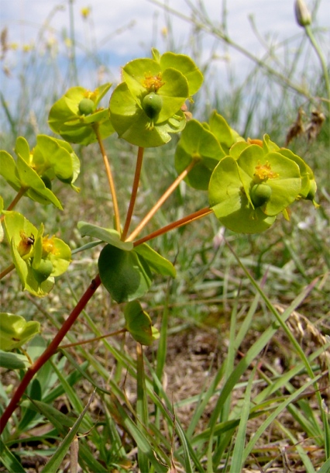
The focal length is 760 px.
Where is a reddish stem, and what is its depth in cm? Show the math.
Position in the image: (133, 192)
Endpoints: (124, 240), (142, 147)
Apparent size = √((142 - 124)² + (240 - 147)²) = 95 px
True size ≈ 2.3 cm
Distance from the camera = focal length × true size / apparent size = 760 × 2.3 / 95 = 18.4 cm
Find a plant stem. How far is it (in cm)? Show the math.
Position in the image: (109, 178)
Endpoints: (97, 123), (120, 232)
Apparent size = √((120 - 97)² + (232 - 123)²) = 111 px
True size ≈ 2.8 cm
Distance from the camera = focal length × true size / apparent size = 760 × 2.8 / 111 = 19.2 cm
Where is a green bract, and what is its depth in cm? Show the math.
Position in the image: (153, 98)
Endpoints: (124, 138), (184, 56)
Apparent size = √((184 - 124)² + (138 - 56)²) = 102 px
True size ≈ 2.4 cm
Distance from the camera = focal length × true size / apparent size = 760 × 2.4 / 102 = 17.9 cm
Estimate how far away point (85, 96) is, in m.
0.198
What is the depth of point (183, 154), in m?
0.204
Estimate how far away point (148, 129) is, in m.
0.175
